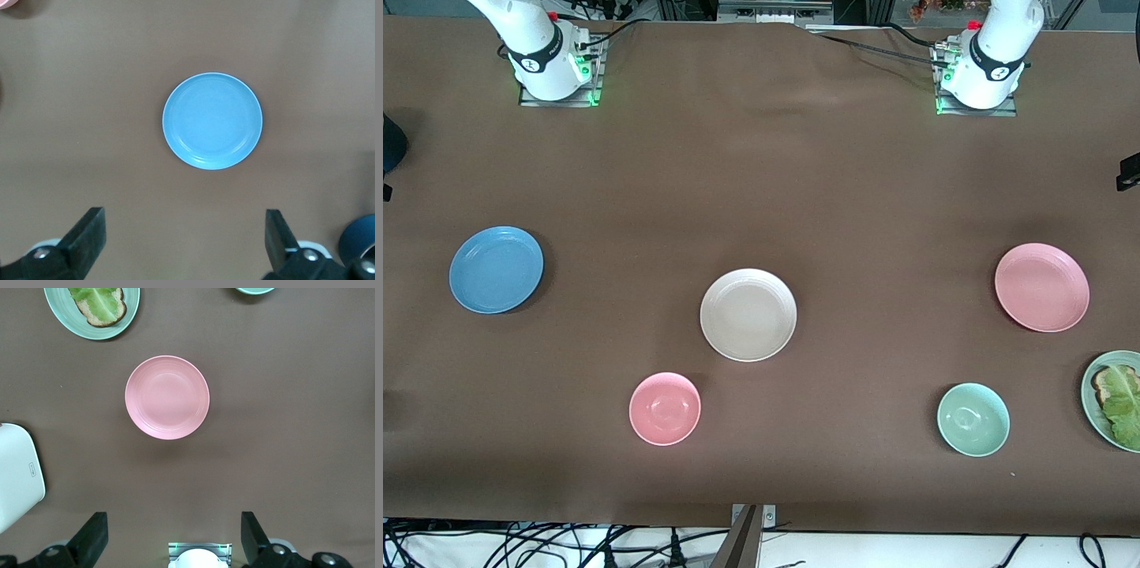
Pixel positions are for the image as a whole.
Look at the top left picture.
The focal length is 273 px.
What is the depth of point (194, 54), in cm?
53.6
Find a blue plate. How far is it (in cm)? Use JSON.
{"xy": [212, 121], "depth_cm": 55.6}
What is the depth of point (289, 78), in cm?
54.2
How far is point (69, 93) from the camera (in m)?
0.56
